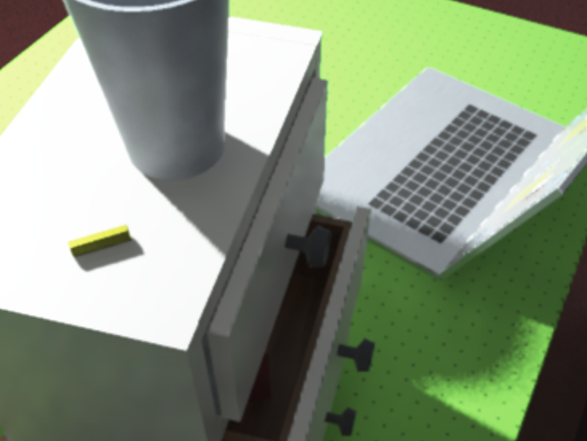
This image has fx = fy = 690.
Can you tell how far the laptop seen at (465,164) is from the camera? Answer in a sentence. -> The image puts the laptop seen at (465,164) at a depth of 96.1cm.
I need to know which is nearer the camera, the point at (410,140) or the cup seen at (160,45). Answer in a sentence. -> In the comparison between the point at (410,140) and the cup seen at (160,45), the closer to the camera is the cup seen at (160,45).
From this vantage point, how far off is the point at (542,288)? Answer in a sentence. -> The distance from the camera to the point at (542,288) is 82.8cm.
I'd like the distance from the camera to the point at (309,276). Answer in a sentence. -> Relative to the camera, the point at (309,276) sits at a depth of 66.2cm.
